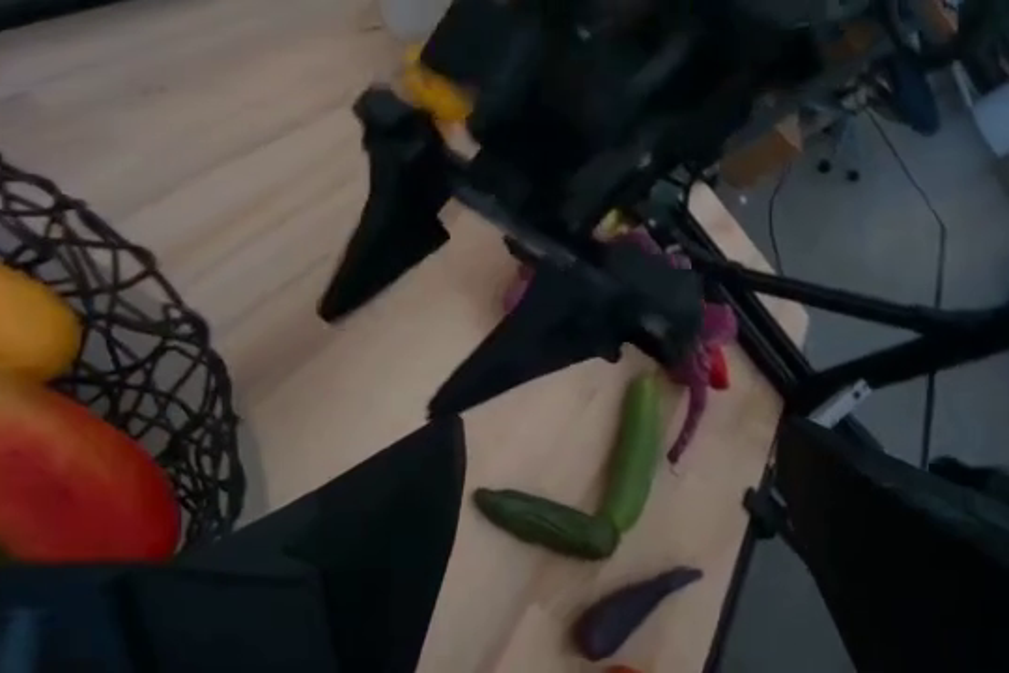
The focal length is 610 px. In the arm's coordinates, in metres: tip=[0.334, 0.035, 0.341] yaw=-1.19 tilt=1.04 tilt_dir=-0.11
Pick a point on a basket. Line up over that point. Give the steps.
Basket: at (148, 376)
Spot straight below the gripper: (216, 607)
Offset right in the picture ~ -0.072 m
Offset up in the picture ~ 0.104 m
Picture right, in the arm's axes = (cos(yaw), sin(yaw)) = (cos(-1.19), sin(-1.19)) = (0.372, -0.928)
Picture up, in the arm's axes = (-sin(yaw), cos(yaw)) = (0.928, 0.372)
Move = offset right * picture right + offset up * picture up = -0.072 * (0.372, -0.928) + 0.104 * (0.928, 0.372) = (0.070, 0.106) m
Goal = tip + move = (0.334, 0.035) + (0.070, 0.106) = (0.404, 0.141) m
Length of the move = sqrt(0.070**2 + 0.106**2) = 0.127 m
Already lined up (within 0.02 m)? 0.127 >= 0.02, so no
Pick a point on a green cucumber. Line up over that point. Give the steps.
Green cucumber: at (539, 520)
Spot straight below the gripper: (216, 607)
Offset right in the picture ~ 0.206 m
Offset up in the picture ~ 0.075 m
Picture right, in the arm's axes = (cos(yaw), sin(yaw)) = (cos(-1.19), sin(-1.19)) = (0.372, -0.928)
Picture up, in the arm's axes = (-sin(yaw), cos(yaw)) = (0.928, 0.372)
Move = offset right * picture right + offset up * picture up = 0.206 * (0.372, -0.928) + 0.075 * (0.928, 0.372) = (0.146, -0.163) m
Goal = tip + move = (0.334, 0.035) + (0.146, -0.163) = (0.480, -0.128) m
Length of the move = sqrt(0.146**2 + (-0.163)**2) = 0.219 m
Already lined up (within 0.02 m)? 0.219 >= 0.02, so no
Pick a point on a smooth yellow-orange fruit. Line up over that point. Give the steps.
Smooth yellow-orange fruit: at (23, 318)
Spot straight below the gripper: (216, 607)
Offset right in the picture ~ -0.125 m
Offset up in the picture ~ 0.105 m
Picture right, in the arm's axes = (cos(yaw), sin(yaw)) = (cos(-1.19), sin(-1.19)) = (0.372, -0.928)
Picture up, in the arm's axes = (-sin(yaw), cos(yaw)) = (0.928, 0.372)
Move = offset right * picture right + offset up * picture up = -0.125 * (0.372, -0.928) + 0.105 * (0.928, 0.372) = (0.051, 0.155) m
Goal = tip + move = (0.334, 0.035) + (0.051, 0.155) = (0.385, 0.190) m
Length of the move = sqrt(0.051**2 + 0.155**2) = 0.163 m
Already lined up (within 0.02 m)? 0.163 >= 0.02, so no
